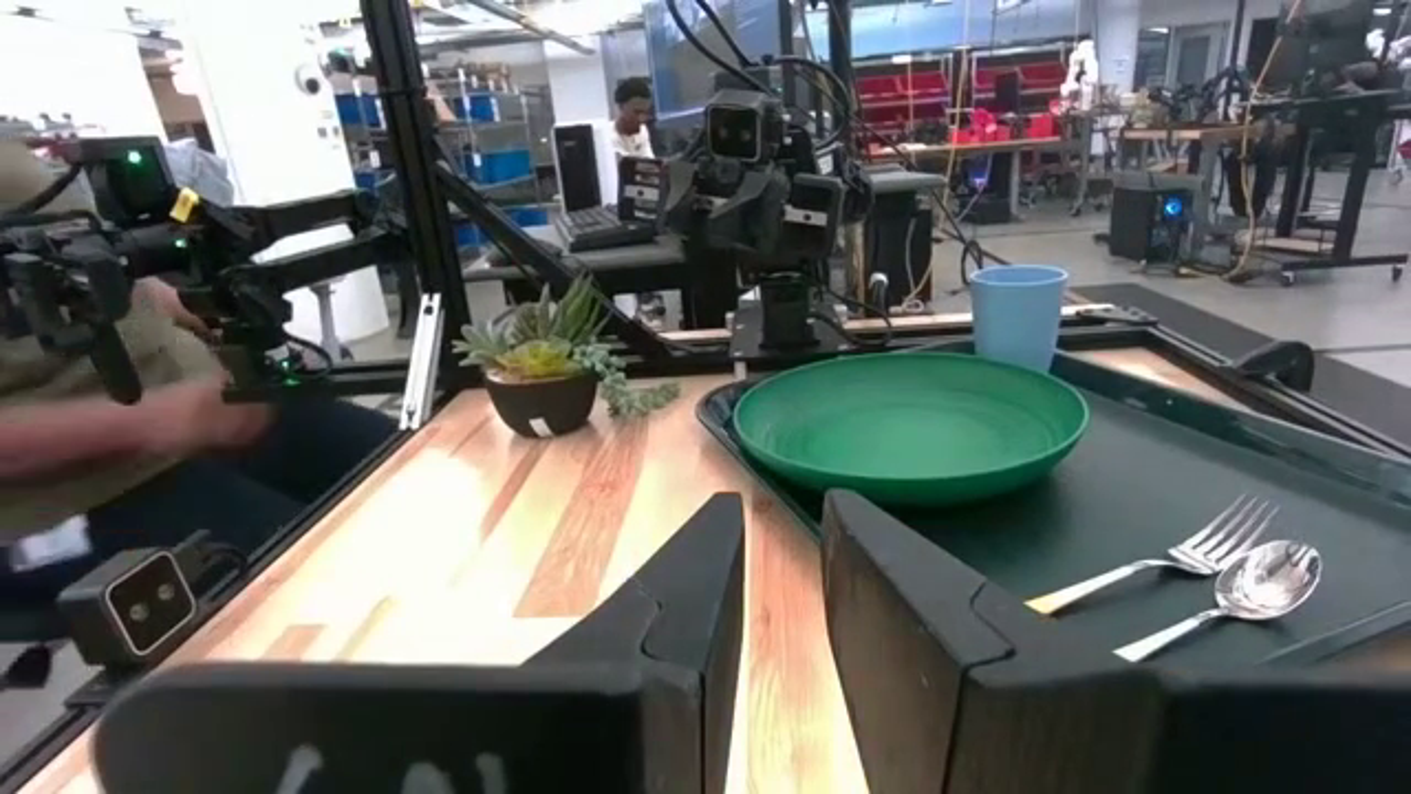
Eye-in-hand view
In this image, is the cup narrower than 6 in?

yes

Who is nearer to the camera, the plate or the spoon?

spoon

So how far away from us is the fork in this picture? (in inches) Leave out the unit.

15.8

